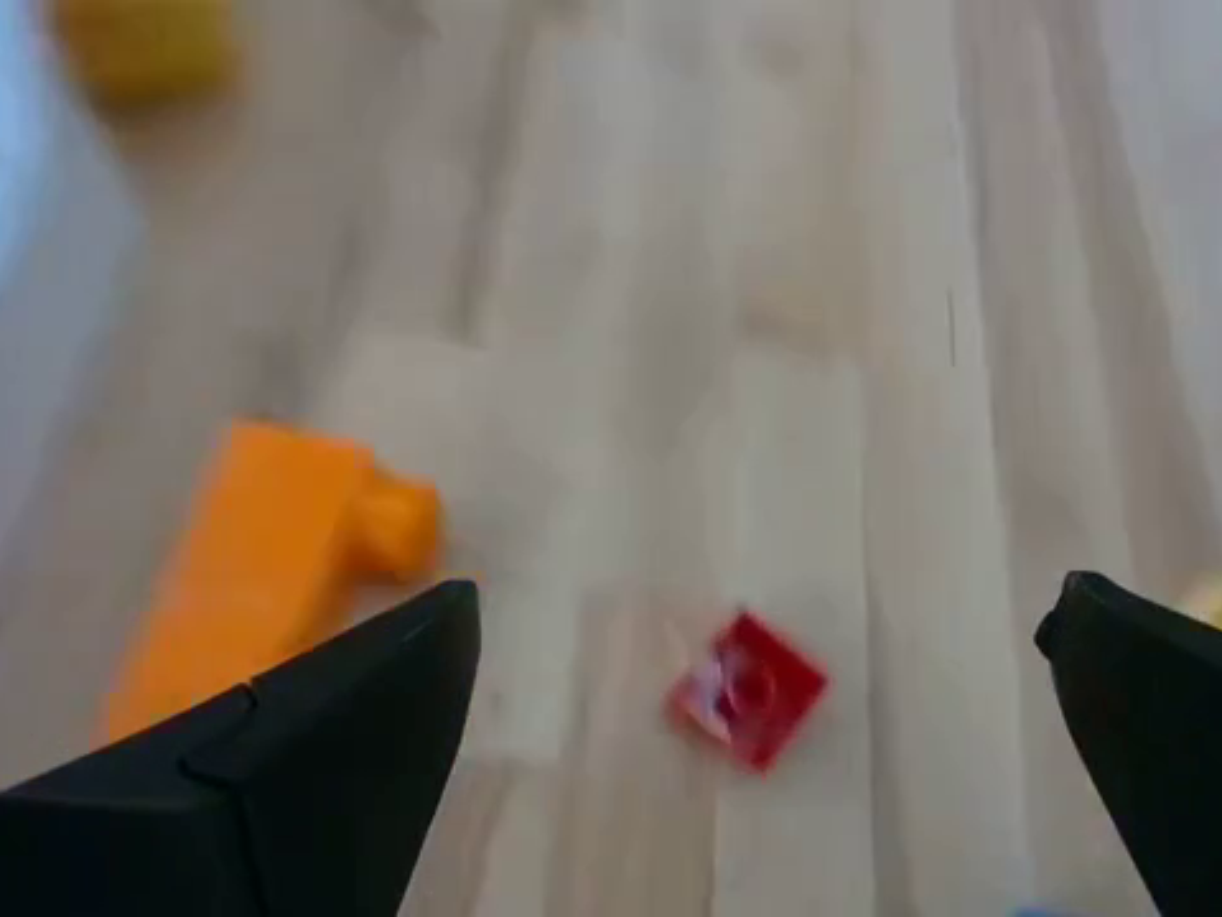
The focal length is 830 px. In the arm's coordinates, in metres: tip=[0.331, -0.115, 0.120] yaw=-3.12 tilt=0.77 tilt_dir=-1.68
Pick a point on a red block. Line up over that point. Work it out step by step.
Red block: pixel (752, 686)
Spot straight below the gripper: (668, 724)
Error right in the picture ≈ 0.021 m
Error up in the picture ≈ 0.009 m
Picture right, in the arm's axes = (cos(yaw), sin(yaw)) = (cos(-3.12), sin(-3.12)) = (-1.000, -0.022)
Picture up, in the arm's axes = (-sin(yaw), cos(yaw)) = (0.022, -1.000)
Move = error right × picture right + error up × picture up = 0.021 × (-1.000, -0.022) + 0.009 × (0.022, -1.000) = (-0.021, -0.009) m
New position = tip + move = (0.331, -0.115) + (-0.021, -0.009) = (0.310, -0.124) m
Distance to move = √((-0.021)² + (-0.009)²) = 0.023 m
Already lined up (within 0.02 m)? 0.023 ≥ 0.02, so no
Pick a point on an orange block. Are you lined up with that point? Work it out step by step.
Orange block: pixel (260, 587)
Spot straight below the gripper: (668, 724)
Error right in the picture ≈ -0.104 m
Error up in the picture ≈ 0.028 m
Picture right, in the arm's axes = (cos(yaw), sin(yaw)) = (cos(-3.12), sin(-3.12)) = (-1.000, -0.022)
Picture up, in the arm's axes = (-sin(yaw), cos(yaw)) = (0.022, -1.000)
Move = error right × picture right + error up × picture up = -0.104 × (-1.000, -0.022) + 0.028 × (0.022, -1.000) = (0.105, -0.026) m
New position = tip + move = (0.331, -0.115) + (0.105, -0.026) = (0.436, -0.141) m
Distance to move = √(0.105² + (-0.026)²) = 0.108 m
Lined up (within 0.02 m)? 0.108 ≥ 0.02, so no
